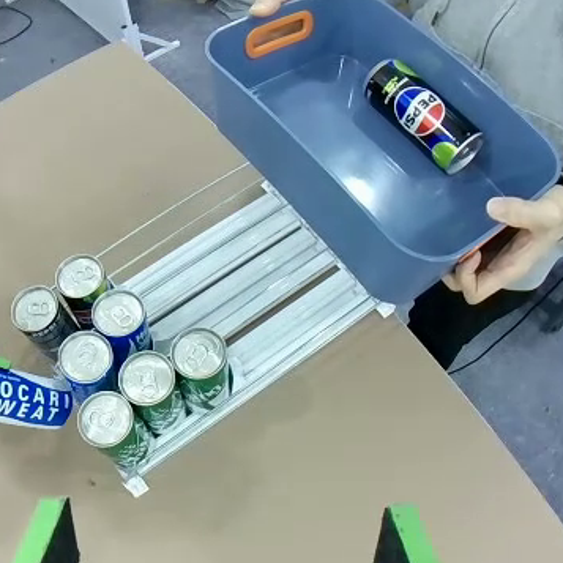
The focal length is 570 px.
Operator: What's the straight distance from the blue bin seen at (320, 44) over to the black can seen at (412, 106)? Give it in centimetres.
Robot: That's roughly 13.3 centimetres.
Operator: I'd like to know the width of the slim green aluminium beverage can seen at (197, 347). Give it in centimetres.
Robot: 4.6 centimetres wide.
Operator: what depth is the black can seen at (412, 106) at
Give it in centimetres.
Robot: 47.1 centimetres.
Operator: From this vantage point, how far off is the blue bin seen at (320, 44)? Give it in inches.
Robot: The blue bin seen at (320, 44) sits about 20.8 inches away.
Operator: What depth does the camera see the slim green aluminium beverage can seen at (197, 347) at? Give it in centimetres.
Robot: I'd say 52.0 centimetres.
